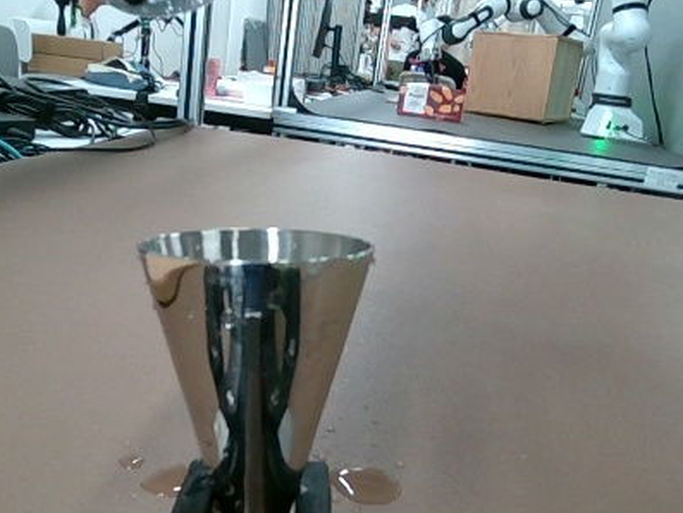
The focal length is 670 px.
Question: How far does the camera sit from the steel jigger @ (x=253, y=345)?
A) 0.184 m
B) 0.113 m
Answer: B

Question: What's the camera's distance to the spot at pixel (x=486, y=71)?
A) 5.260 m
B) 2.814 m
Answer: B

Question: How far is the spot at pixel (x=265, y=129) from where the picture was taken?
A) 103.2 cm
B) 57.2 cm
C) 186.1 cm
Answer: C

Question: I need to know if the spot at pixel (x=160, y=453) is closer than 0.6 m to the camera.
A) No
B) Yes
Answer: B

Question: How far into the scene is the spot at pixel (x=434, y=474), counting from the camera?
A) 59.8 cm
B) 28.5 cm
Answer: B

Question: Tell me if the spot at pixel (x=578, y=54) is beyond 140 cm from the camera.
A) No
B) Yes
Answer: B

